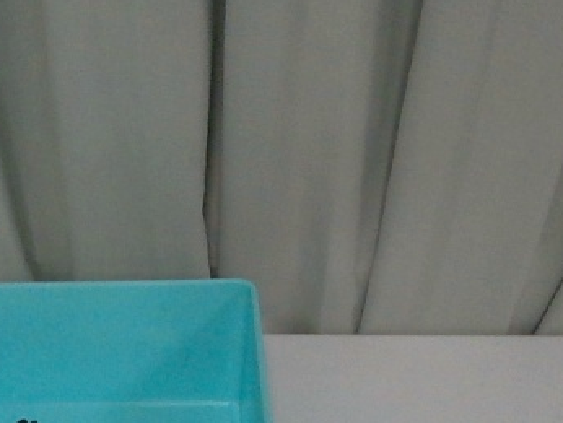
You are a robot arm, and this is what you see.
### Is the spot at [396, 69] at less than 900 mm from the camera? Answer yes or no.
Yes.

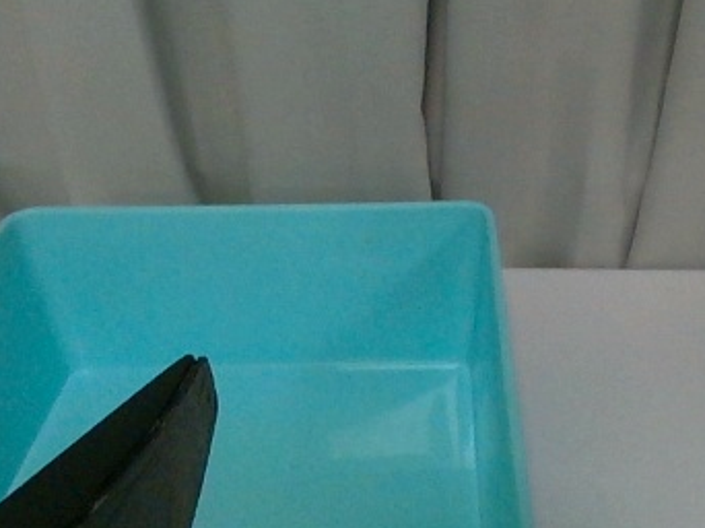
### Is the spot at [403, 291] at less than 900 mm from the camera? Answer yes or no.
Yes.

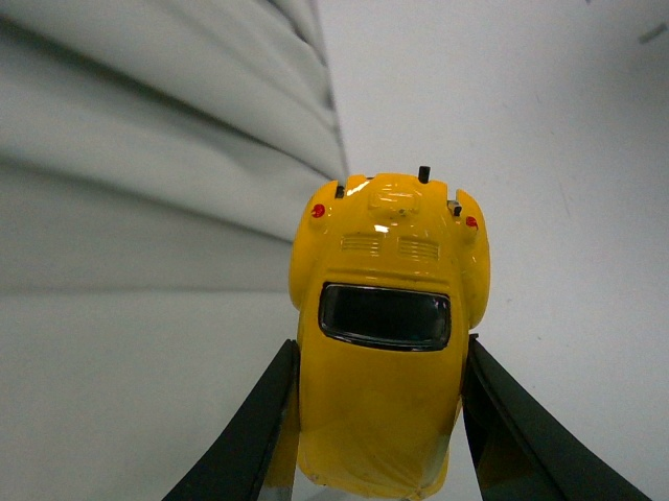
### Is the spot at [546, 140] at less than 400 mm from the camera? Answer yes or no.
Yes.

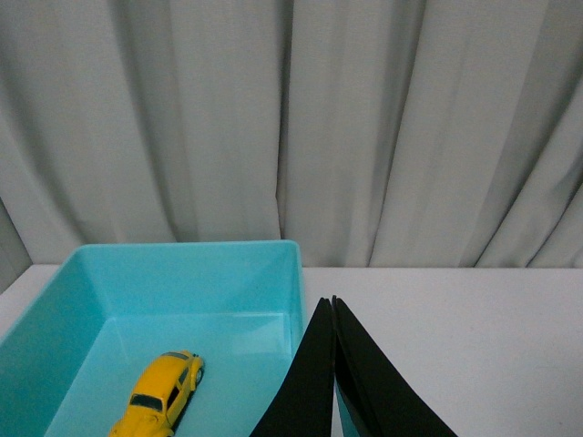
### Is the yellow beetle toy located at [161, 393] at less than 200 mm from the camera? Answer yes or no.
No.

